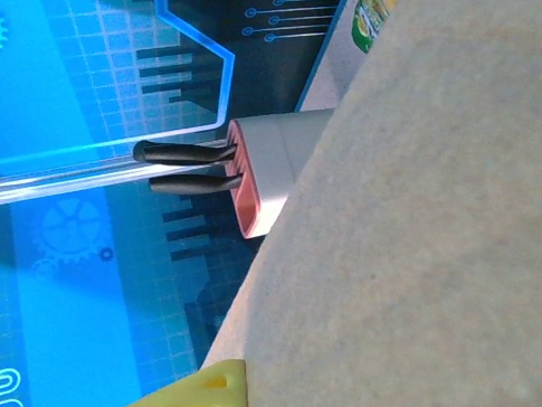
nearer item, point column 291, row 22 vs point column 122, row 275: Point column 291, row 22
point column 91, row 60 range from camera: 25 inches
estimated depth of point column 41, row 283: 32 inches
point column 170, row 54 z-depth: 27 inches
